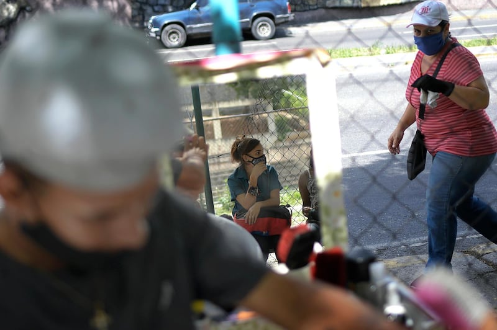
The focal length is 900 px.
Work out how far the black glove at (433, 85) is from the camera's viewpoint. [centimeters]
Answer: The black glove at (433, 85) sits about 464.1 cm away.
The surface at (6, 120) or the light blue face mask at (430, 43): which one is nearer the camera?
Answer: The surface at (6, 120) is the nearer one.
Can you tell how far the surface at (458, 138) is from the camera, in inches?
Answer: Close to 187.2 in.
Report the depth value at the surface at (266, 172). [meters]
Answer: The depth is 5.097 m.
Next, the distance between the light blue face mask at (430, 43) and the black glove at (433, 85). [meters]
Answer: roughly 0.283 m
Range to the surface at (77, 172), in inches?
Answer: It's about 93.9 in away.
